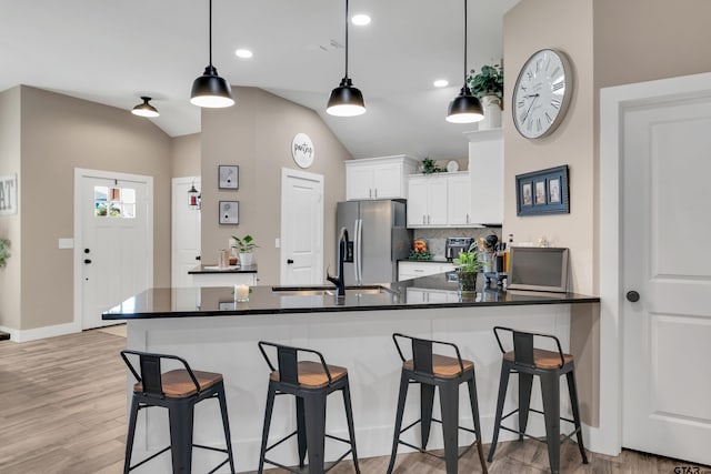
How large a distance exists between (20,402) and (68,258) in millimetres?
2602

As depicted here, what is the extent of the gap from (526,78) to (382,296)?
182cm

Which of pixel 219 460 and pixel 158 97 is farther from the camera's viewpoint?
pixel 158 97

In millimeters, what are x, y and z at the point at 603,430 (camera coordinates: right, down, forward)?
(1430, 1114, 2568)

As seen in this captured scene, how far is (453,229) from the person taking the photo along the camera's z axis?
633 centimetres

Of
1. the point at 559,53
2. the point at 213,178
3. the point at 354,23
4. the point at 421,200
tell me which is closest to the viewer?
the point at 559,53

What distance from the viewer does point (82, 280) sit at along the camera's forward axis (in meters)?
5.69

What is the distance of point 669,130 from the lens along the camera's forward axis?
2.47 meters

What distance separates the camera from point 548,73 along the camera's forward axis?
2.85 metres

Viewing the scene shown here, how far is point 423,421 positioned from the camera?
2.50 m

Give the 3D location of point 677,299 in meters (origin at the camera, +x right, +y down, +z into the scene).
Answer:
(1.78, 0.34, 2.46)

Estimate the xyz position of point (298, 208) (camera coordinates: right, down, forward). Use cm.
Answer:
(-73, -37, 573)

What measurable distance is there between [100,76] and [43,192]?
161 cm

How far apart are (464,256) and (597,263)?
0.75m

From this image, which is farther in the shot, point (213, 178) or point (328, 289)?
point (213, 178)

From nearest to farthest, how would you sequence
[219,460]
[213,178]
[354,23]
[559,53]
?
[219,460] → [559,53] → [354,23] → [213,178]

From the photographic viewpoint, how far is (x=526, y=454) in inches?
100

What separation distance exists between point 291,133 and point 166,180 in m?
2.37

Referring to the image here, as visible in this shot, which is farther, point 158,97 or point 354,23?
point 158,97

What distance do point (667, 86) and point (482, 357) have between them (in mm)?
1799

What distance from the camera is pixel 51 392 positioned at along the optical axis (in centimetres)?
357

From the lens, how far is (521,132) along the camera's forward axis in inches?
121

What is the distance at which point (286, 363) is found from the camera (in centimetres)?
199
